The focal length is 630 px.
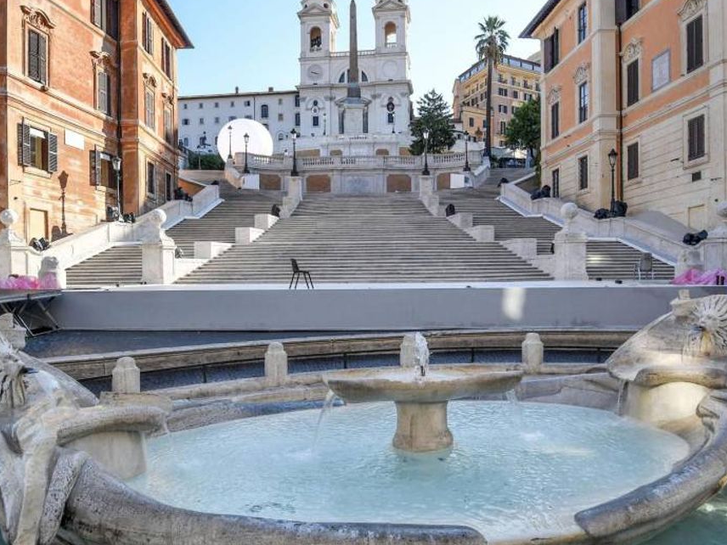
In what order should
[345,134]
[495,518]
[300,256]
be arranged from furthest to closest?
[345,134] → [300,256] → [495,518]

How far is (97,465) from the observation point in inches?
146

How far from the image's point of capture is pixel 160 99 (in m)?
36.6

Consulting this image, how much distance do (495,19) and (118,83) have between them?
174 feet

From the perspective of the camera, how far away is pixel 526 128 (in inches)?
2196

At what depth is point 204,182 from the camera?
149ft

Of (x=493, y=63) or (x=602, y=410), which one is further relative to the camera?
(x=493, y=63)

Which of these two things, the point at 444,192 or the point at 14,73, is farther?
the point at 444,192

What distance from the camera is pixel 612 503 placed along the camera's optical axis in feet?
12.3

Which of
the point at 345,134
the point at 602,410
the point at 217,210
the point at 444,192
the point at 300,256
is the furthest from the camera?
the point at 345,134

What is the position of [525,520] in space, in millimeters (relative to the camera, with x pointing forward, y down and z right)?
(3734, 1454, 944)

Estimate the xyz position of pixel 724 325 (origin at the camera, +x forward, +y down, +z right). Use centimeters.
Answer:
(610, 50, 341)

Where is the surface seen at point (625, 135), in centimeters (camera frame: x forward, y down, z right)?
(2964, -639, 1216)

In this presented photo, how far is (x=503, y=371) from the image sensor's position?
5446 millimetres

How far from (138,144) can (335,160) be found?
621 inches

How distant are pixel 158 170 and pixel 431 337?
29331 mm

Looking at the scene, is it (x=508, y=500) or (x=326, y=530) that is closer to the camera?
(x=326, y=530)

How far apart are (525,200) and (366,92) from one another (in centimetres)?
5075

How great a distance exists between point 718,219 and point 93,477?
77.5ft

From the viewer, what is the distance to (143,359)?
902cm

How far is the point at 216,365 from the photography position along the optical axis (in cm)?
970

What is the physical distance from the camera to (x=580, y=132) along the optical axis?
32.8m

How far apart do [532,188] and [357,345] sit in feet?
110
